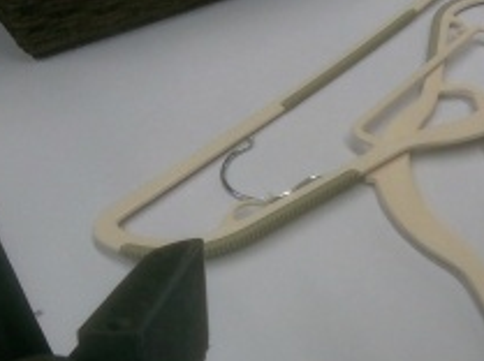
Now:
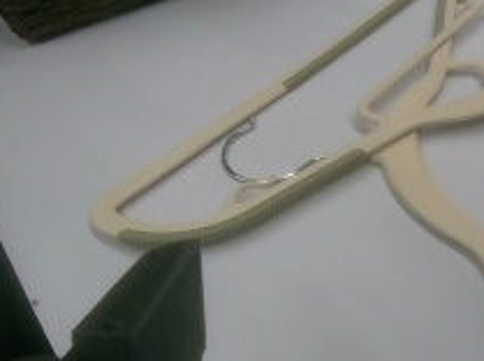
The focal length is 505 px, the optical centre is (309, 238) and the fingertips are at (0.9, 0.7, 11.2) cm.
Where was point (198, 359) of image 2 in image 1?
[201, 360]
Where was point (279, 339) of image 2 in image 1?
[275, 350]
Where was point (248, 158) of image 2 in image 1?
[247, 176]
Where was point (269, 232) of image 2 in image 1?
[266, 248]
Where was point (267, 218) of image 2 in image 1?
[264, 235]
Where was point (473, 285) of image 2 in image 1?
[460, 303]
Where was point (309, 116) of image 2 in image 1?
[305, 136]
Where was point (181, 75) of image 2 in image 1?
[182, 93]
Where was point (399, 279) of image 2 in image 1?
[390, 296]
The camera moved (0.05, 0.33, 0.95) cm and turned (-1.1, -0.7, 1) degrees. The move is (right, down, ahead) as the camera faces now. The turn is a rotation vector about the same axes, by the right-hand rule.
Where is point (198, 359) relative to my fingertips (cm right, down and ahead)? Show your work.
In image 1: (201, 360)
Lens distortion: small
Without the rotation = (201, 360) rotated by (1.1, 0.7, -1) degrees = (210, 351)
Disparity in x = 210 - 198 = 12 px
Pixels from centre = 210 - 309 = -99 px
Depth = (focal length × move right - pixels from centre × move ahead) / disparity = (505 × 0.05 - (-99) × 0.95) / 12 = (25.25 - (-94.05)) / 12 = 119.3 / 12 = 9.9 cm
Right of the camera = (x - centre x) × depth / focal length = (198 - 309) × 9.9 / 505 = -2.2 cm
Down from the camera = (y - centre y) × depth / focal length = (359 - 238) × 9.9 / 505 = 2.4 cm
From the fingertips = (right, down, depth) - fingertips = (-2.2, 2.4, 9.9) - (0.9, 0.7, 11.2) = (-3.1, 1.7, -1.3) cm
Between the fingers? maybe
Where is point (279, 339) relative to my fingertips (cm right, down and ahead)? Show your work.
In image 1: (275, 350)
Lens distortion: small
Without the rotation = (275, 350) rotated by (1.1, 0.7, -1) degrees = (283, 340)
Disparity in x = 283 - 279 = 4 px, too small to triangulate
Depth ≈ 19.6 cm
Right of the camera = (x - centre x) × depth / focal length = (279 - 309) × 19.6 / 505 = -1.2 cm
Down from the camera = (y - centre y) × depth / focal length = (339 - 238) × 19.6 / 505 = 3.9 cm
From the fingertips = (right, down, depth) - fingertips = (-1.2, 3.9, 19.6) - (0.9, 0.7, 11.2) = (-2.1, 3.2, 8.4) cm
Between the fingers? no
